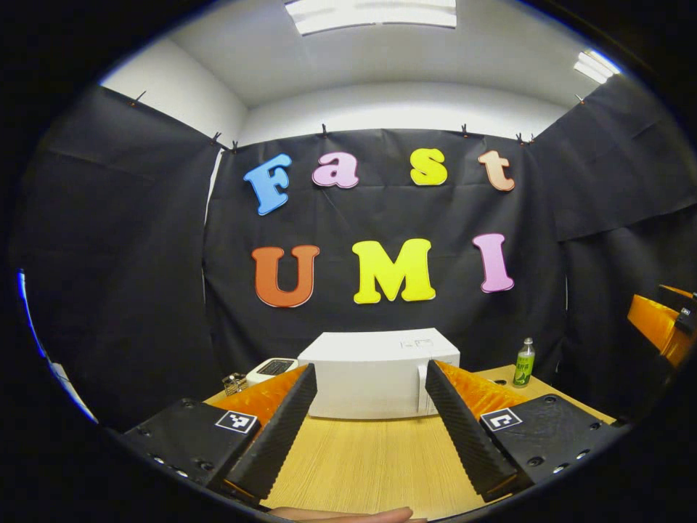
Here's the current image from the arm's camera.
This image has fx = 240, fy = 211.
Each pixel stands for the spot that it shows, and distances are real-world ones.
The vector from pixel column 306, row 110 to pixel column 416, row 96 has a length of 86.2 centimetres.
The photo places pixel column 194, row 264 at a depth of 90.6 centimetres.
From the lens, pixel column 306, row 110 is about 147.8 centimetres away.
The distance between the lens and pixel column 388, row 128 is 105.2 centimetres.
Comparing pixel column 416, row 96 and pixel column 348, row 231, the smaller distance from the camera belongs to pixel column 348, row 231.
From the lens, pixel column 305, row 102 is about 149.6 centimetres away.
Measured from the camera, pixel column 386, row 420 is 49.1 centimetres away.
